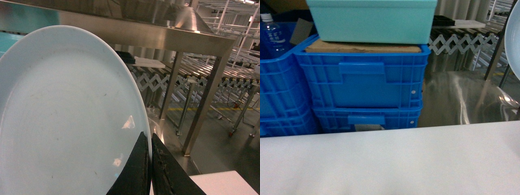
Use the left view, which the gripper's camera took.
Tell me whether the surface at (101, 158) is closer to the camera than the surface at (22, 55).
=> Yes
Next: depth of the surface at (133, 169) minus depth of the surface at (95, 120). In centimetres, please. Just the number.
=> -5.4
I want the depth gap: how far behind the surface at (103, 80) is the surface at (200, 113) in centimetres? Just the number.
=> 72.6
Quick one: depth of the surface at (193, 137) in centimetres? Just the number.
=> 91.4
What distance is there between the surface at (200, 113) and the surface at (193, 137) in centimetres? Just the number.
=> 15.4
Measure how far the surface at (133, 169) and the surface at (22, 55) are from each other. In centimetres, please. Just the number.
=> 14.2
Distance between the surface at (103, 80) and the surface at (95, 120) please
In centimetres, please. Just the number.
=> 3.1
